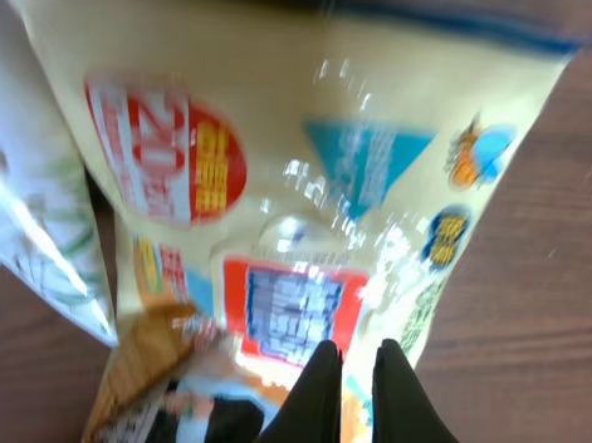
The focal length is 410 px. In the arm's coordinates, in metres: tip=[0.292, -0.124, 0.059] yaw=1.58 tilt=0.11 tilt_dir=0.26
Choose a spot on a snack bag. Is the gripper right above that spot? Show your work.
Snack bag: pixel (18, 198)
Going straight down, the gripper lands at: (343, 208)
Error right in the image ≈ -0.080 m
Error up in the image ≈ 0.030 m
Image right, in the arm's axes = (cos(yaw), sin(yaw)) = (cos(1.58), sin(1.58)) = (-0.009, 1.000)
Image up, in the arm's axes = (-sin(yaw), cos(yaw)) = (-1.000, -0.009)
Move = error right × image right + error up × image up = -0.080 × (-0.009, 1.000) + 0.030 × (-1.000, -0.009) = (-0.029, -0.080) m
Goal = tip + move = (0.292, -0.124) + (-0.029, -0.080) = (0.263, -0.204) m
Distance to move = √((-0.029)² + (-0.080)²) = 0.085 m
Lined up (within 0.02 m)? 0.085 ≥ 0.02, so no
